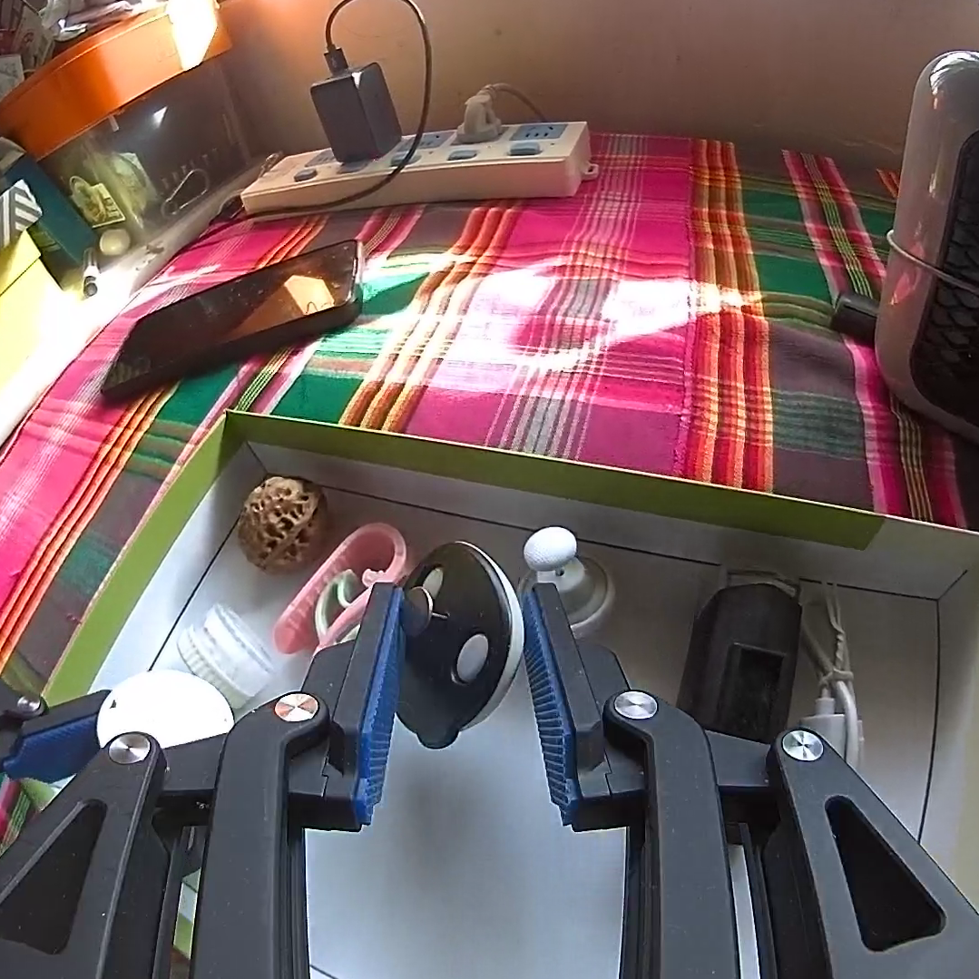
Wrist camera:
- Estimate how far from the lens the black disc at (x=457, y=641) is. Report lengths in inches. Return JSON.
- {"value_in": 4.2}
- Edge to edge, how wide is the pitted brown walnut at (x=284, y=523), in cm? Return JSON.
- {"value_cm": 2.6}
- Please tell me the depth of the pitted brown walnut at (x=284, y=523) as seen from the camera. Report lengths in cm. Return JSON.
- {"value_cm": 16.1}
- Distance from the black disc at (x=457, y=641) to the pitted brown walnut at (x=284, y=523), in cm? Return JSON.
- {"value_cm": 7.7}
